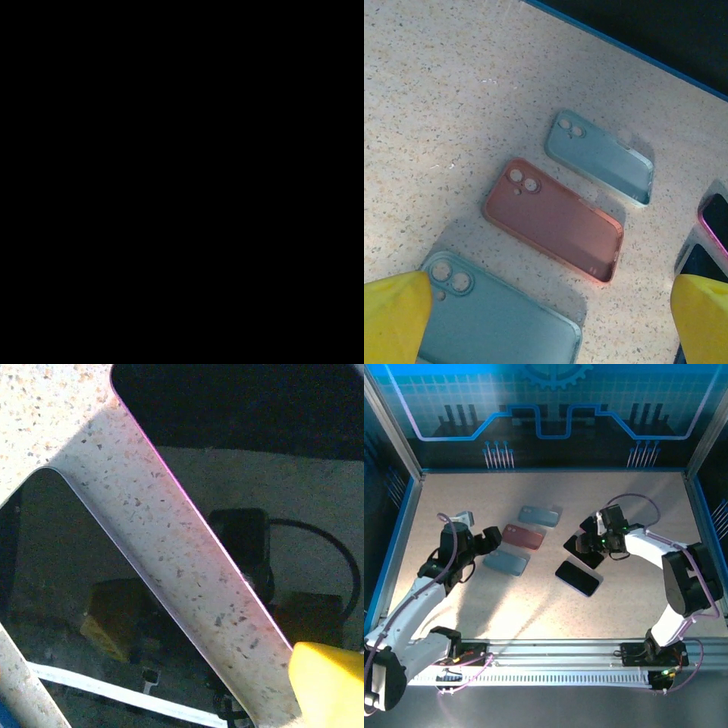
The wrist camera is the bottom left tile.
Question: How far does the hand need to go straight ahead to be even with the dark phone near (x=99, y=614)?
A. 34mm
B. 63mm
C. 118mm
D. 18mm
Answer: A

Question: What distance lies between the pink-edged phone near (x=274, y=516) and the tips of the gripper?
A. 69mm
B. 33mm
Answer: A

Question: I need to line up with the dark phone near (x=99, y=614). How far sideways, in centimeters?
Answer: Left: 1.8cm.

